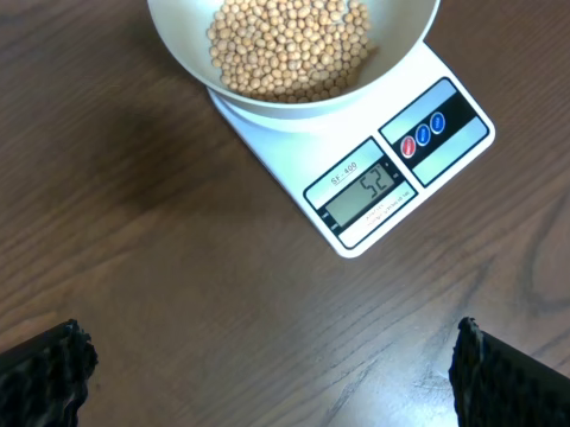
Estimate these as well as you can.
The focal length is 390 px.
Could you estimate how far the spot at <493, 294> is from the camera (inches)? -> 11.7in.
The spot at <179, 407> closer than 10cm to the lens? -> No.
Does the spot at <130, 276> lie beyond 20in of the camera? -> No.
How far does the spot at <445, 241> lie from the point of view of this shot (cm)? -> 30.1cm.
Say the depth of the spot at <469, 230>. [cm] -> 30.2cm.
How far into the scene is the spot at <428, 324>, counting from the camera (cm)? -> 29.3cm.
